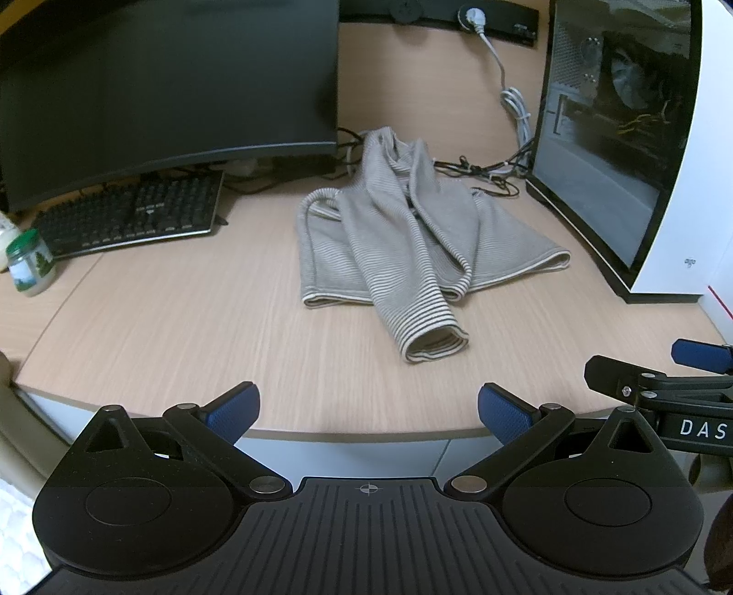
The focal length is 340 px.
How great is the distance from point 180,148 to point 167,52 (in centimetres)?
15.2

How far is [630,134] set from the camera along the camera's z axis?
30.0cm

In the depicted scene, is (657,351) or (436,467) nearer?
(436,467)

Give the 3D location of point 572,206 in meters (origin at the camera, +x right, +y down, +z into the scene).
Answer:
(0.316, -0.155, 0.452)

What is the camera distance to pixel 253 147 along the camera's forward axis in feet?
1.34

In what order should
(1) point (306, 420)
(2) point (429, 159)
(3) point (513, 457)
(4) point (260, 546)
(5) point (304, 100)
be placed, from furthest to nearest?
(2) point (429, 159) > (5) point (304, 100) > (1) point (306, 420) > (3) point (513, 457) > (4) point (260, 546)

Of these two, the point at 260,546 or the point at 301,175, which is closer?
the point at 260,546

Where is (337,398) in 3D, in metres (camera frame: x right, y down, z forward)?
(-0.024, 0.068, 0.244)

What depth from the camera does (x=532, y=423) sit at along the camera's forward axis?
95 mm

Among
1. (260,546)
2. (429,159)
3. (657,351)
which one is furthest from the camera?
(429,159)

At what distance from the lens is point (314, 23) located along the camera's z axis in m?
0.32

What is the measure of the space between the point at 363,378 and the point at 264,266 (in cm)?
18.5

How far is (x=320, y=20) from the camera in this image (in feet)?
1.03

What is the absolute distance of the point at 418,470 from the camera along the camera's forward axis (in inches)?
9.53

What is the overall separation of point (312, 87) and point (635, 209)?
429 millimetres

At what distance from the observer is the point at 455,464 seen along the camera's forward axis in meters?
0.24

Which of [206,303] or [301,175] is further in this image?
[301,175]

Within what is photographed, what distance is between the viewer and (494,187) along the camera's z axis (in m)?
0.58

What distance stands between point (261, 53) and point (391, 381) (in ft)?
1.37

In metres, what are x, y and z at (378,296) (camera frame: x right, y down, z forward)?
(0.007, -0.008, 0.296)

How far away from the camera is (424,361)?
0.27m

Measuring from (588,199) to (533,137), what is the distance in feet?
0.68

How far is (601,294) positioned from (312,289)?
34.6 centimetres
